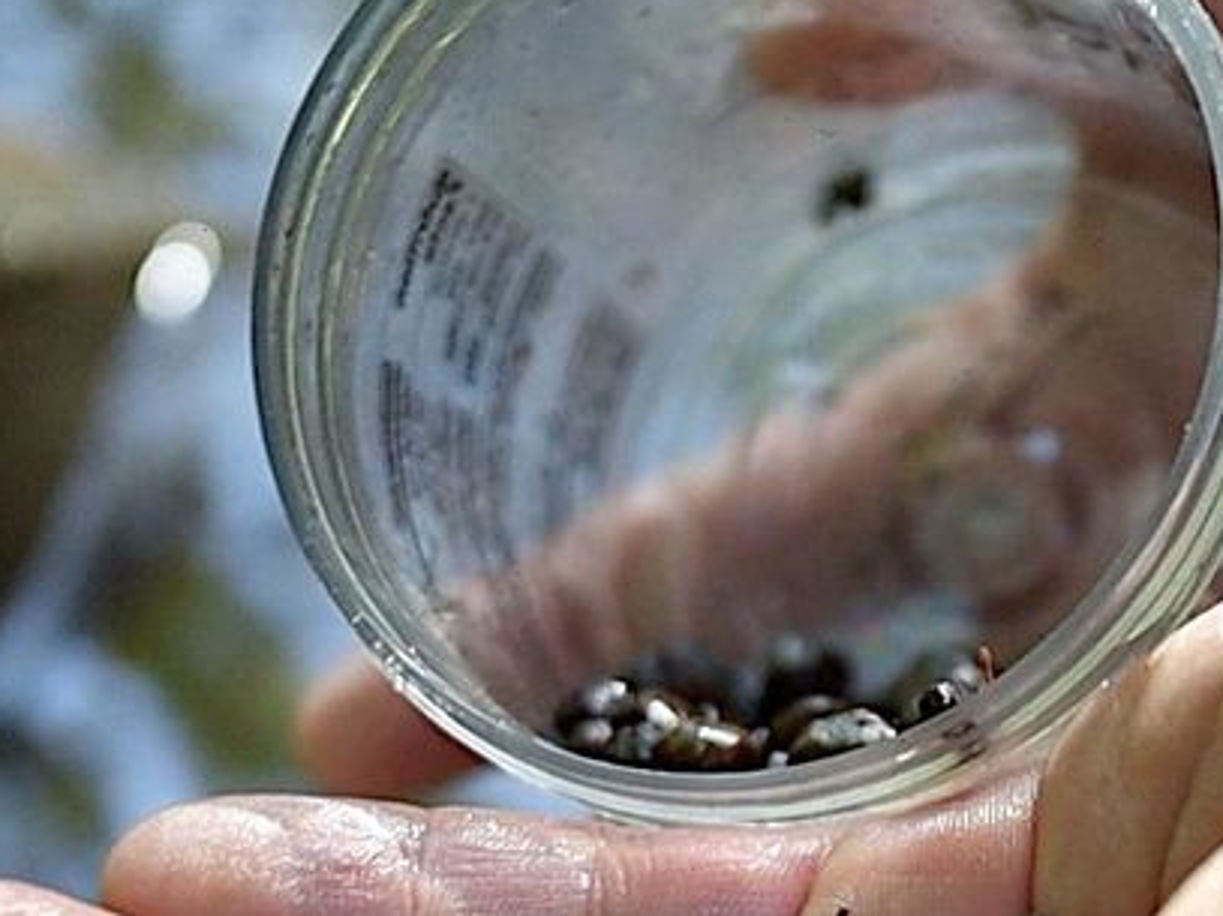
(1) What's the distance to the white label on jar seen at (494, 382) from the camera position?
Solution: Around 385 mm
